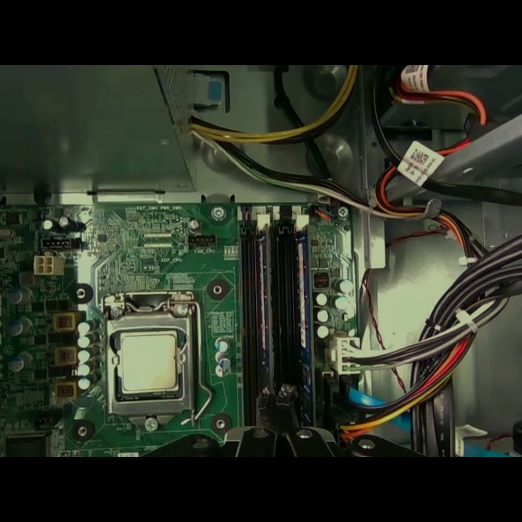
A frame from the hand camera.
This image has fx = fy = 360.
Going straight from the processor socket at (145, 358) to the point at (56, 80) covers 14.0 centimeters.
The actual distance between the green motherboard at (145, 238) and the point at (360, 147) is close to 14.2 centimeters.
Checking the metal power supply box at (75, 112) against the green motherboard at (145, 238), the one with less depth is the metal power supply box.
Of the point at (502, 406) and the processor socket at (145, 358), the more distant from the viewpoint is the point at (502, 406).
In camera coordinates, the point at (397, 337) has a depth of 22.9 centimeters.
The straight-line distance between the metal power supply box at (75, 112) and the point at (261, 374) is 14.9 centimeters.
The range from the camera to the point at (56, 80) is 9.4 centimeters.
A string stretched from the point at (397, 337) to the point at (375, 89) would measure 14.7 centimeters.
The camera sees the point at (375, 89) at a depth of 16.1 centimeters.
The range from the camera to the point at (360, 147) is 22.6 centimeters.
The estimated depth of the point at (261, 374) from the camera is 19.5 centimeters.
